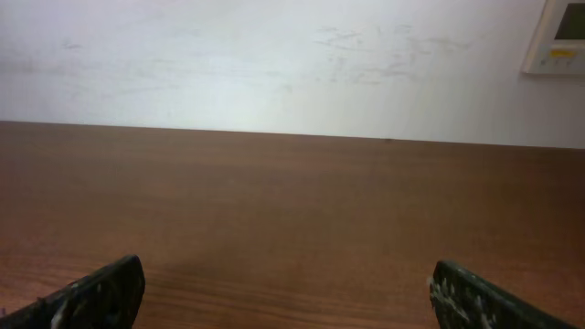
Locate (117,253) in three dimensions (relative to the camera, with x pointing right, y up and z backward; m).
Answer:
(-0.197, -0.103, -0.337)

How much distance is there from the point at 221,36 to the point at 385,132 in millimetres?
373

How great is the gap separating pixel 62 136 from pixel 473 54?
0.83m

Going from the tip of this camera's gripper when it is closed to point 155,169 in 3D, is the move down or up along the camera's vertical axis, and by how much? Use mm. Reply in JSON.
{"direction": "up", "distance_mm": 25}

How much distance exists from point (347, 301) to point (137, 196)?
329mm

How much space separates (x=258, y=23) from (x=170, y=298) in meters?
0.47

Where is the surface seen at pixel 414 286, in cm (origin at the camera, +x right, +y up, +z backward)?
(12.5, -12.3, -29.6)

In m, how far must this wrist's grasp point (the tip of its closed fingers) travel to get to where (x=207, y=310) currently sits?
0.22

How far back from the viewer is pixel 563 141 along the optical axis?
1.873 feet

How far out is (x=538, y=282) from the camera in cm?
29.9

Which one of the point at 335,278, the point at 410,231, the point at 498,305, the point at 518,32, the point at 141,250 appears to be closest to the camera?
the point at 498,305

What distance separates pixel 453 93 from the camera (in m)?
0.56

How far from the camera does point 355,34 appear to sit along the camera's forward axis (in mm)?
530

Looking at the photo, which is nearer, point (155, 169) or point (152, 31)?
point (155, 169)

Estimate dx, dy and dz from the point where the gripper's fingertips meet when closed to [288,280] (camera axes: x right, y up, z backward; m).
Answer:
(-0.001, -0.085, -0.210)

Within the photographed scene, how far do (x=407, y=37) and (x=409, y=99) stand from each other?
0.11 metres

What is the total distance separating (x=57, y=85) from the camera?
0.65 m

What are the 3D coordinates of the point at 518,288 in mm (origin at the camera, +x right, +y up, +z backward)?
(229, -124, -294)

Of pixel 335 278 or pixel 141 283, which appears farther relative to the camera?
pixel 335 278

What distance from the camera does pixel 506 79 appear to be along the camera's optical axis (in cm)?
53.2

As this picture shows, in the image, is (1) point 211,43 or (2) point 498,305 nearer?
(2) point 498,305

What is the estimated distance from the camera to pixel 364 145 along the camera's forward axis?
588mm

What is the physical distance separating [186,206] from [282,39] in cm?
34.5

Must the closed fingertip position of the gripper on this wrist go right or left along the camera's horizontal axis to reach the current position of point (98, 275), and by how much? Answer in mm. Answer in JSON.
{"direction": "left", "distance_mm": 49}

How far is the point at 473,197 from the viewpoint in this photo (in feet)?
1.41

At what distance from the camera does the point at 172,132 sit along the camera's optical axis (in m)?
0.65

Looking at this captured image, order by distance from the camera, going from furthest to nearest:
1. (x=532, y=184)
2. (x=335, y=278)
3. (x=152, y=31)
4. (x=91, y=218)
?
(x=152, y=31)
(x=532, y=184)
(x=91, y=218)
(x=335, y=278)
